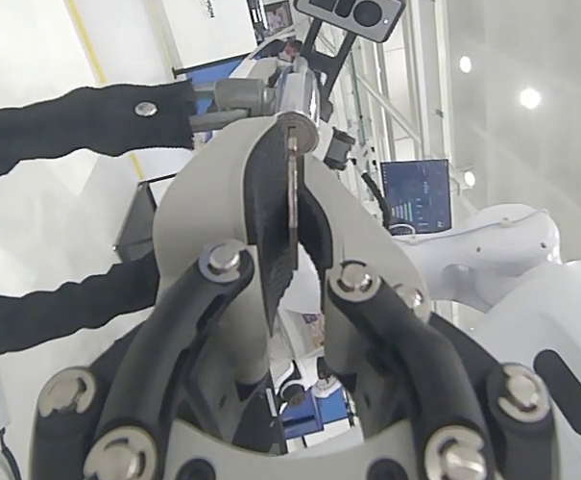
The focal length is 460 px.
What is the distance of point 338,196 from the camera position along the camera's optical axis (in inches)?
4.57

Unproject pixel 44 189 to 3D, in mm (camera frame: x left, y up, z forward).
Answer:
(242, 49, 444)

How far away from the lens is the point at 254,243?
4.20 inches

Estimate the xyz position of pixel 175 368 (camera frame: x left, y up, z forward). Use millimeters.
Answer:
(19, -21, 79)

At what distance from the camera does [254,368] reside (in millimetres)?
104

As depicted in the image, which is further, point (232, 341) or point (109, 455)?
point (232, 341)

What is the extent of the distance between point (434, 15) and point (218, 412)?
570.6cm

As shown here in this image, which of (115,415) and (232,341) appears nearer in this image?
(115,415)

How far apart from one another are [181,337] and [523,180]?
6201 mm

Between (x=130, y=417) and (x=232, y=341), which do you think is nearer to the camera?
(x=130, y=417)

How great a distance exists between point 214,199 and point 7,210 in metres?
0.345

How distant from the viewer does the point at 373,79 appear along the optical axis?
5954 millimetres

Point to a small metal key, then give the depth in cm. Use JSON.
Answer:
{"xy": [294, 195], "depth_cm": 12.1}

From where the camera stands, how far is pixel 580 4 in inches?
154.39

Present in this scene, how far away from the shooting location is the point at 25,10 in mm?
457

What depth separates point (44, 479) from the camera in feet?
0.229

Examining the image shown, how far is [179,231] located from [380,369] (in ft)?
0.176

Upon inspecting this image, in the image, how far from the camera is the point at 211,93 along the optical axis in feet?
0.529
